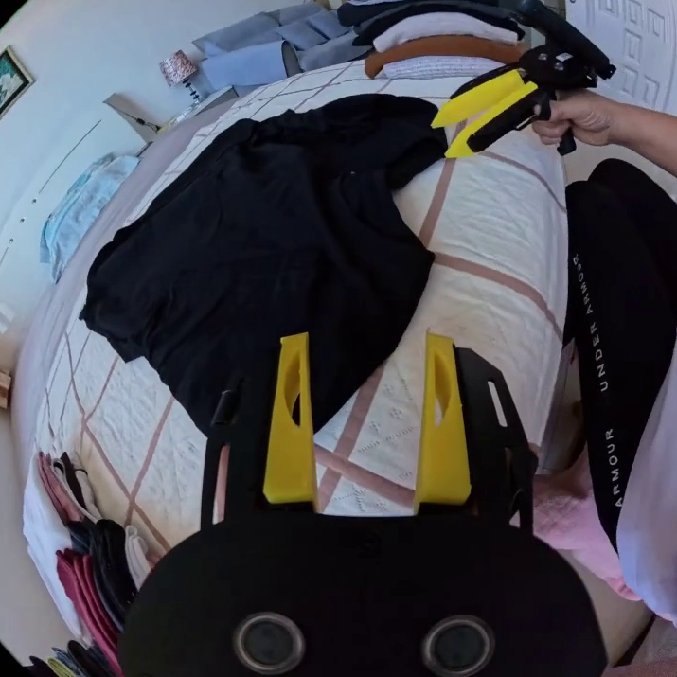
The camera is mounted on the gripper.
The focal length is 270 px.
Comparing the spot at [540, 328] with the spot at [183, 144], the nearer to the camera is the spot at [540, 328].
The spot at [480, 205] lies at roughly 8.9 inches from the camera.
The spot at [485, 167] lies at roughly 9.6 inches from the camera.
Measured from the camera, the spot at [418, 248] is 8.7 inches away.
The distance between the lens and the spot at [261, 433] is 3.0 inches.
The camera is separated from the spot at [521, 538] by 1.6 inches.
